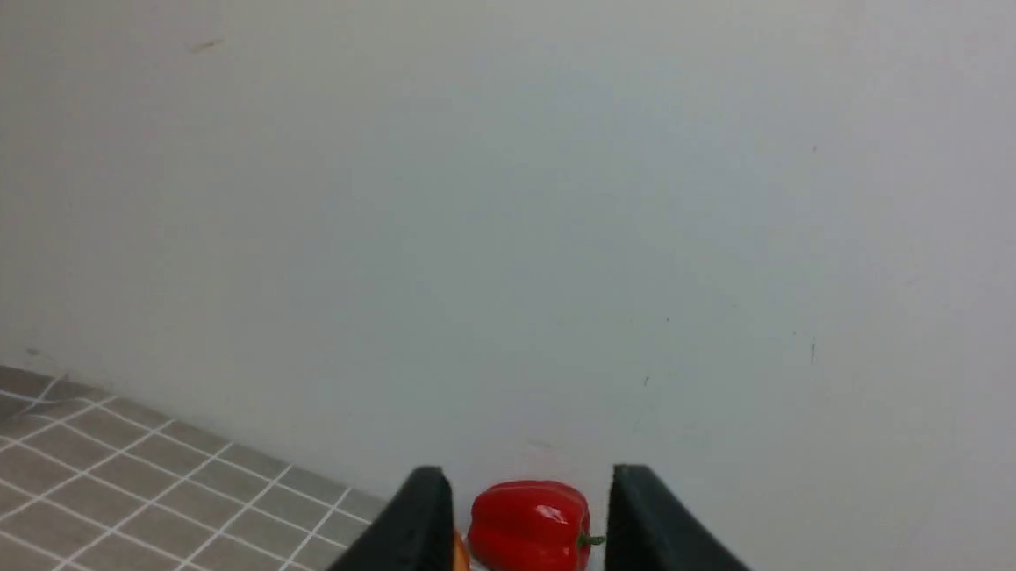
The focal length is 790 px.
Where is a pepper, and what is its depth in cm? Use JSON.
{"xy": [527, 534], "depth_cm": 52.3}
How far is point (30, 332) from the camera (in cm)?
56.7
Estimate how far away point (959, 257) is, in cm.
50.5
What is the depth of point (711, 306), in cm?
52.6
